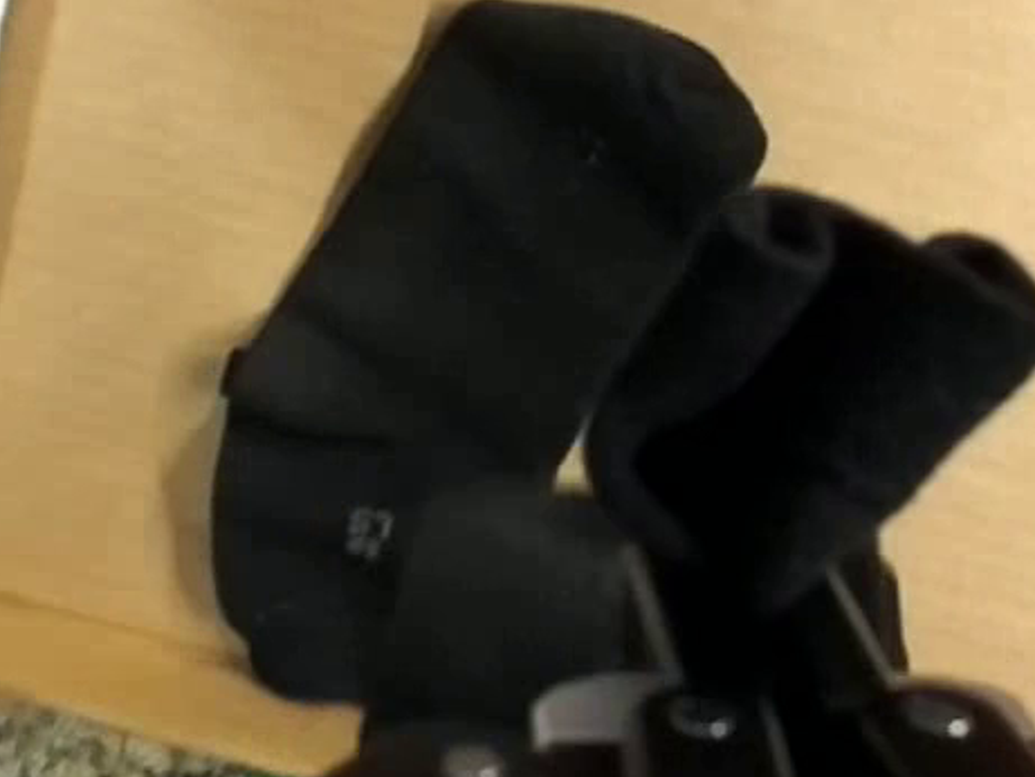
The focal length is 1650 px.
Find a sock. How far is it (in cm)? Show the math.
Position in the image: (566, 149)
Opposite edges: (239, 634), (646, 26)
Span in the image = sqrt((646 - 239)^2 + (634 - 26)^2) = 732 px
Physical span: about 17.4 cm
Depth = focal length * physical span / span in the image = 1650 * 17.4 / 732 = 39.2 cm
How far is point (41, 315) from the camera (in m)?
0.403
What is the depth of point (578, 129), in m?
0.373
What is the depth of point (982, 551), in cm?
41.5
